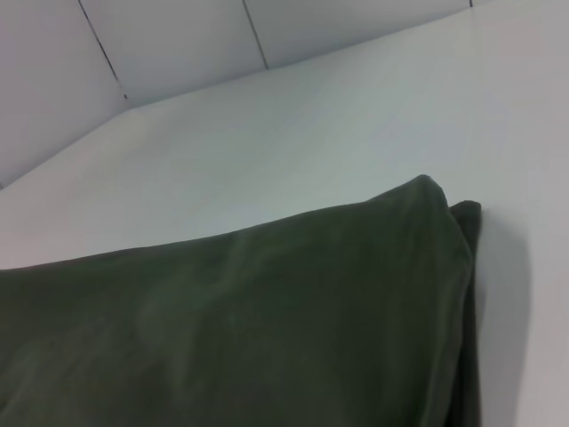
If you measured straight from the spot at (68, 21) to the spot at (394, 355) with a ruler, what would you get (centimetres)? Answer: 112.1 centimetres.
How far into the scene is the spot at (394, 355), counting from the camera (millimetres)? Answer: 256 millimetres.
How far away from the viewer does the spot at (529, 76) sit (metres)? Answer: 0.545 metres.
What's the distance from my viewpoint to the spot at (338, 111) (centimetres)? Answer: 67.4 centimetres.
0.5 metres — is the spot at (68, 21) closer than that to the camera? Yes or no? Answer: No.
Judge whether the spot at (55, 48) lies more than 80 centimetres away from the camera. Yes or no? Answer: Yes.
